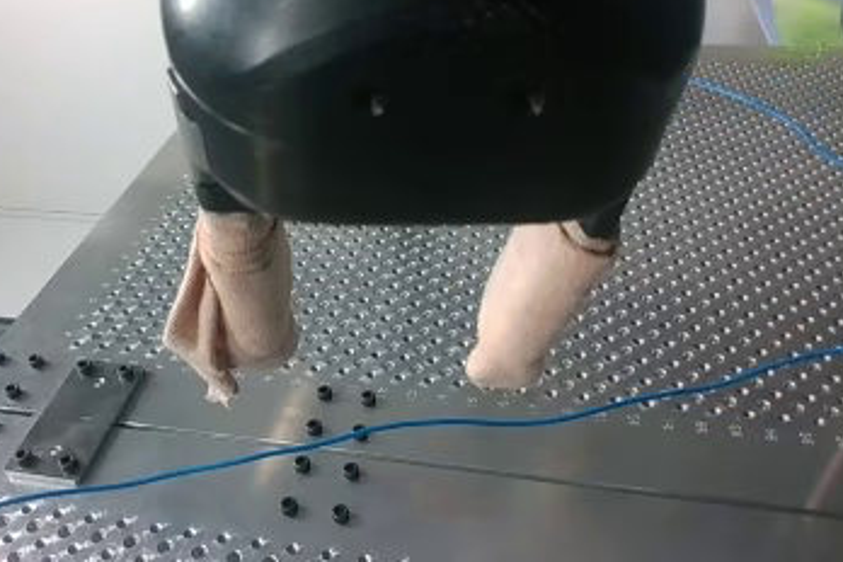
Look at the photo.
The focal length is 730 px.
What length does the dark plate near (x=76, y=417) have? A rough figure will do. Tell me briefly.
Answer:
10 centimeters, roughly.
